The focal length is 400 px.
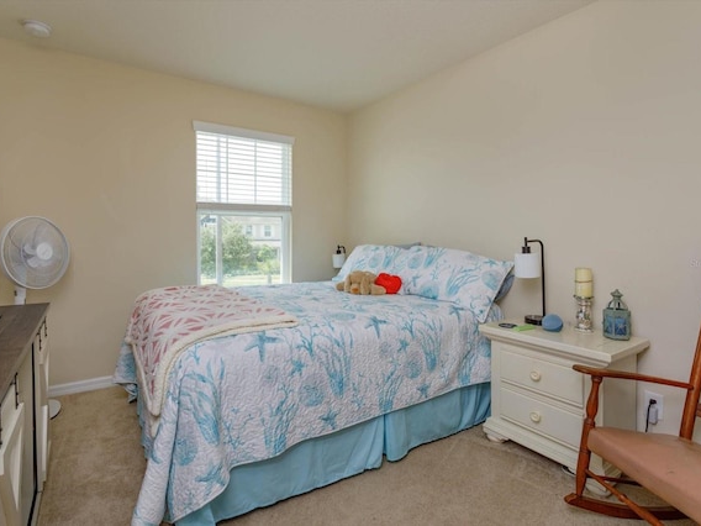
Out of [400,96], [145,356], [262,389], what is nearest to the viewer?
[262,389]

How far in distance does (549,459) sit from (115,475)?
7.13 feet

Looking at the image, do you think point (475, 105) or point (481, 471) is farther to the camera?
point (475, 105)

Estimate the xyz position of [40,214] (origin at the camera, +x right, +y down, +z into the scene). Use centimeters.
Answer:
(-224, -35, 284)

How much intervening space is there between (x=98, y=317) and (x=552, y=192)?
337 centimetres

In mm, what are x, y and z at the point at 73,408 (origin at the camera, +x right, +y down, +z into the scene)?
(-1884, 985, 2681)

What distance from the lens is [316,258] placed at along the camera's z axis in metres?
4.17

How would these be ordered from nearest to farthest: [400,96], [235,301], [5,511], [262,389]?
[5,511], [262,389], [235,301], [400,96]

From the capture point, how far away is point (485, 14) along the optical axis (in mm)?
2395

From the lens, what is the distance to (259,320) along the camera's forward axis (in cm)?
175

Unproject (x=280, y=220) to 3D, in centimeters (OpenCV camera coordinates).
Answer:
(-70, -42, 398)

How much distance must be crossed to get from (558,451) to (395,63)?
2.75 m

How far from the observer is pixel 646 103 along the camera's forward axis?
6.83 feet

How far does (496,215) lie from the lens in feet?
9.33

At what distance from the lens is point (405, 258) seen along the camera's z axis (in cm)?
311

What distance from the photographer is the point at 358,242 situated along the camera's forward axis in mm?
4194

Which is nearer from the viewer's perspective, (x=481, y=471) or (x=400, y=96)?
(x=481, y=471)

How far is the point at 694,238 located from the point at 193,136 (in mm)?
3454

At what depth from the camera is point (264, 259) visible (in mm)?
3886

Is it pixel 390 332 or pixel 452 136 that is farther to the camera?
pixel 452 136

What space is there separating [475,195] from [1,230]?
10.8 feet

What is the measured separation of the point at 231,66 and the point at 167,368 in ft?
8.33

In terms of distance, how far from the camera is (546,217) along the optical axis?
100 inches
